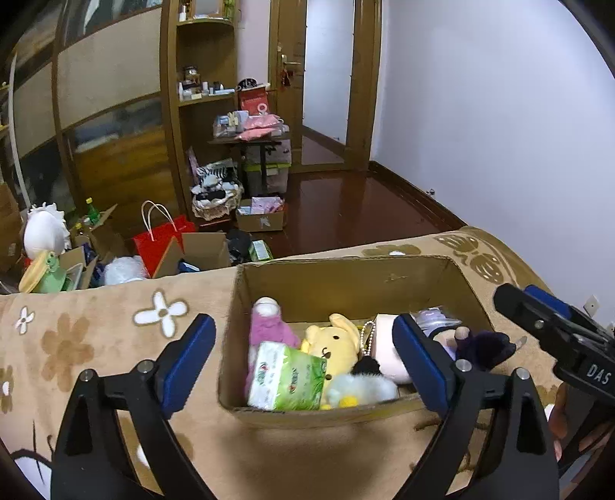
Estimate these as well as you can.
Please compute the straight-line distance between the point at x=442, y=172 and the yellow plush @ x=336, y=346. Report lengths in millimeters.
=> About 1550 millimeters.
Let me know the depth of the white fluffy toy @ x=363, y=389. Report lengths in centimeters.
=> About 16.8 centimeters.
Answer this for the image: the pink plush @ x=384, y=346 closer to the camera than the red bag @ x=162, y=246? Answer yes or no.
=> Yes.
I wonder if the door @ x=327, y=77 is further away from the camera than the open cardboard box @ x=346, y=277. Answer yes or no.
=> Yes.
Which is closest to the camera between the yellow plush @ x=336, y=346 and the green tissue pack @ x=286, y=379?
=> The green tissue pack.
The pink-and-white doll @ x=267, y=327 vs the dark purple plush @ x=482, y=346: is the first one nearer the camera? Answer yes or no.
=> No.
